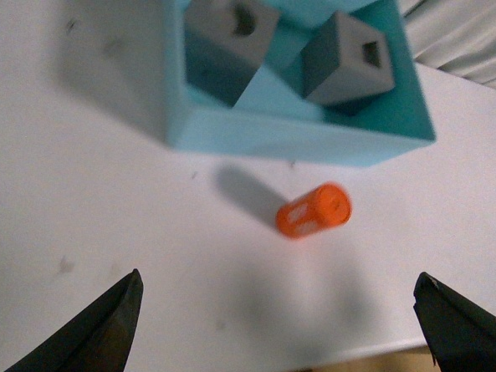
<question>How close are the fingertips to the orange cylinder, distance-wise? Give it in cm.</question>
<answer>About 24.2 cm</answer>
